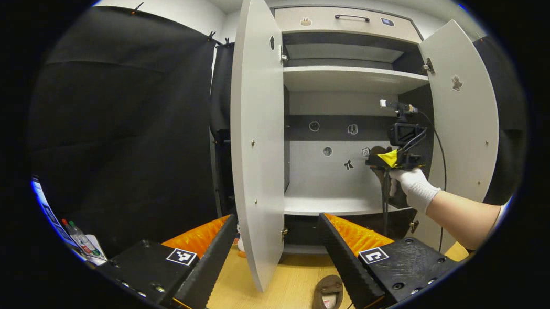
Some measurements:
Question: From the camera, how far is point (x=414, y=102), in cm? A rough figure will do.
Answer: Point (x=414, y=102) sits about 43 centimetres away.

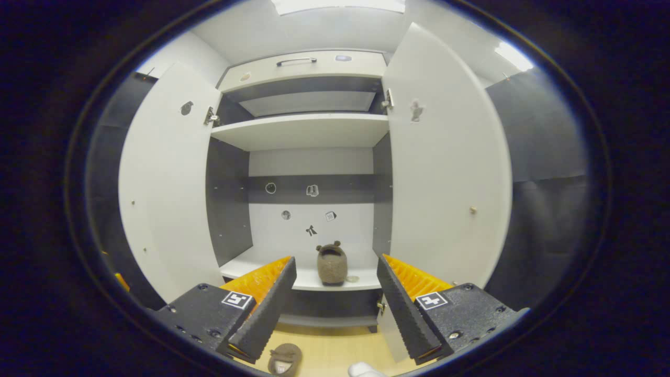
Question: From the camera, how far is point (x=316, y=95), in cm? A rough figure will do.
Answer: Point (x=316, y=95) sits about 47 centimetres away.

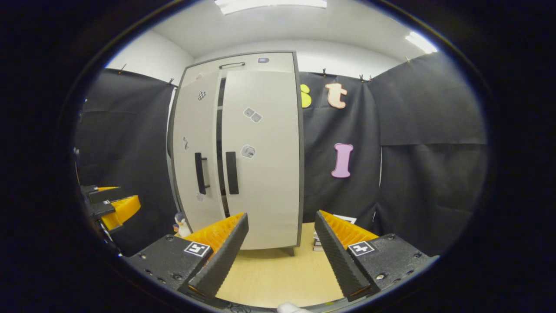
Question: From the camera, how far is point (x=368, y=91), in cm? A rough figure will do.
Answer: Point (x=368, y=91) sits about 93 centimetres away.

